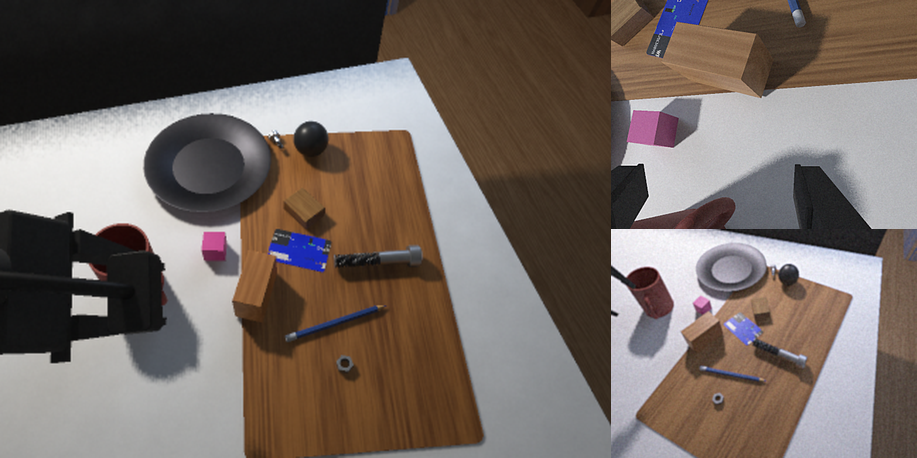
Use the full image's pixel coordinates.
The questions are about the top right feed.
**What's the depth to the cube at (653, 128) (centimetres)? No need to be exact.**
It's 24 cm away.

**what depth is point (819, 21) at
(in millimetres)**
I'd say 244 mm.

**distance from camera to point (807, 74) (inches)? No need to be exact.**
Maybe 9 in.

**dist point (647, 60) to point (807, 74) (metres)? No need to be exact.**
That's roughly 0.18 m.

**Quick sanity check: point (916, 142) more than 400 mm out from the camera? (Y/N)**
N

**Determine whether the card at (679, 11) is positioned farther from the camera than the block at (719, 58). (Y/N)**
Y

